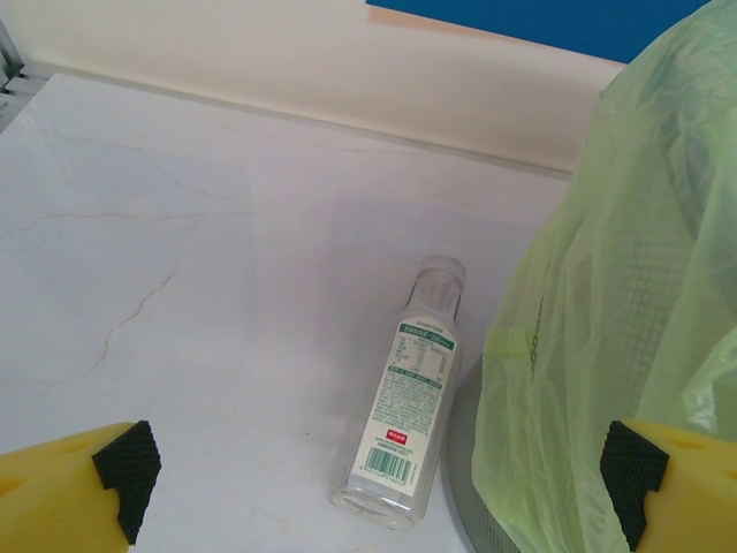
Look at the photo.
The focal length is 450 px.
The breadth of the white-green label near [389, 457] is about 3.9 centimeters.
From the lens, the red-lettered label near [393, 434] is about 27.1 centimeters away.
